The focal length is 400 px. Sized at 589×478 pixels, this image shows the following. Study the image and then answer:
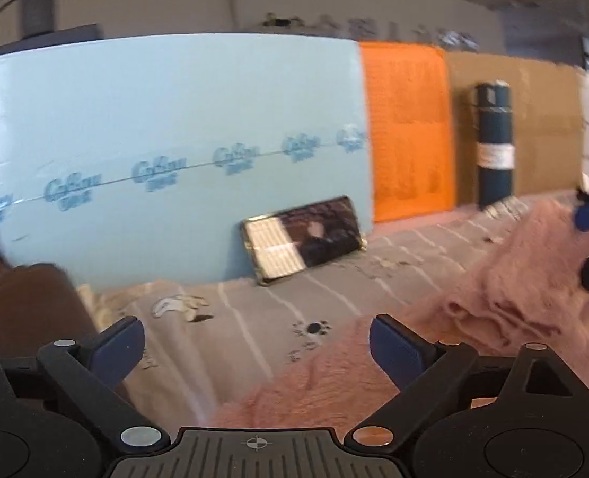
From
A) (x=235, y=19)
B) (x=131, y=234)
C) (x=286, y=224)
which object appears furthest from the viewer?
(x=235, y=19)

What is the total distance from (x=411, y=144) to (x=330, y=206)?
0.226 meters

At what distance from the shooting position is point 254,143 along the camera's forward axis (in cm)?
42.9

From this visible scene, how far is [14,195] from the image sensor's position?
0.296 meters

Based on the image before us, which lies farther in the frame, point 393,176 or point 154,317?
point 393,176

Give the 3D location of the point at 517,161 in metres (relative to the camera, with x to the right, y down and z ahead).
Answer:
(0.450, -0.149, 0.689)

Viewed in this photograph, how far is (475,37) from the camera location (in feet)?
16.316

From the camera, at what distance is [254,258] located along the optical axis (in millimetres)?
428

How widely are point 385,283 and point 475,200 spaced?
41.3cm

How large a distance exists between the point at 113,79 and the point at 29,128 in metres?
0.095

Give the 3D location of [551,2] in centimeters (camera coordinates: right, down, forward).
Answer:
(406.2, -350.8, 427.9)

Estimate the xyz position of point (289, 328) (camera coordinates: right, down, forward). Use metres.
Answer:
(-0.003, 0.074, 0.323)

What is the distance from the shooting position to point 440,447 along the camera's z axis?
58 mm

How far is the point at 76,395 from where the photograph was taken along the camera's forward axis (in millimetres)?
66

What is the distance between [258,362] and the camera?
0.281m

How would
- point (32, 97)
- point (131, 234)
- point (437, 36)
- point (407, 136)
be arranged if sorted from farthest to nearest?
point (437, 36) > point (407, 136) > point (131, 234) > point (32, 97)

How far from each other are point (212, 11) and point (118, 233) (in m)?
4.206

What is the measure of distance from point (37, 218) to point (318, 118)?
341 millimetres

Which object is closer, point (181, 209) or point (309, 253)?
point (181, 209)

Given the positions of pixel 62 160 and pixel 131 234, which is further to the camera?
pixel 131 234

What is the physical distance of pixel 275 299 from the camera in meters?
0.376

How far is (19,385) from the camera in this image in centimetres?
7.0

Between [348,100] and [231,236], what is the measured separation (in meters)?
0.237
